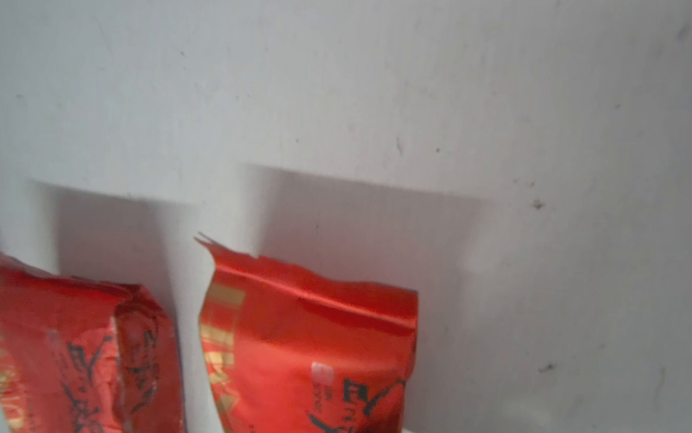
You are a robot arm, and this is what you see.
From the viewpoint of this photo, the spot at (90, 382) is 98 mm away.
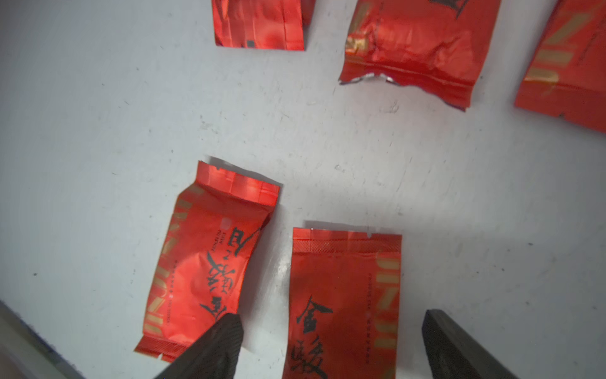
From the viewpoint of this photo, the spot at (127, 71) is 152 mm away.
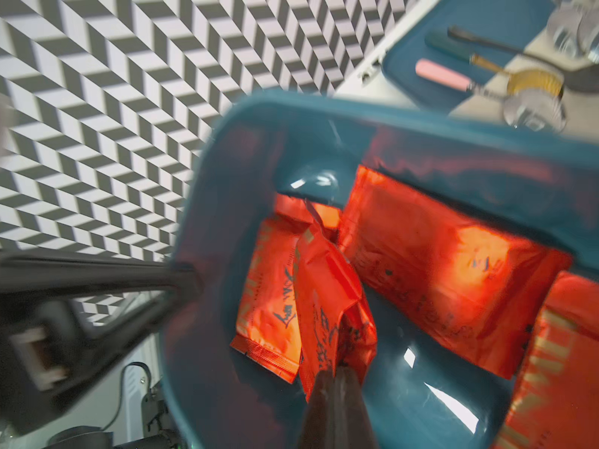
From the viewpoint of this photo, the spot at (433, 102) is 298 mm away.
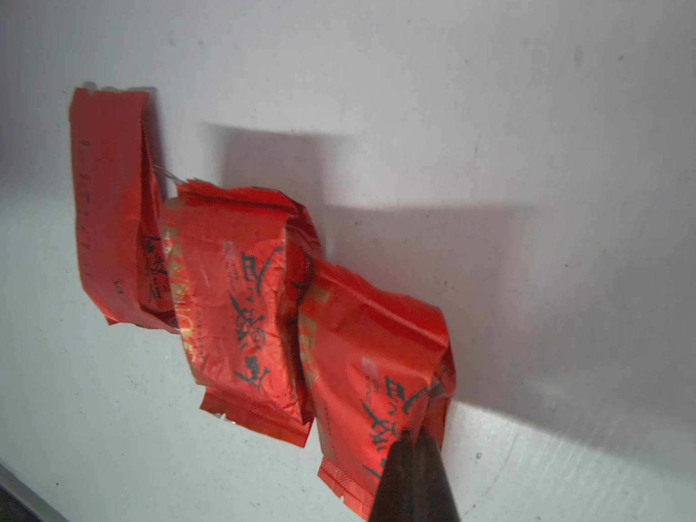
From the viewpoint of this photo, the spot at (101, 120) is 143 mm away.
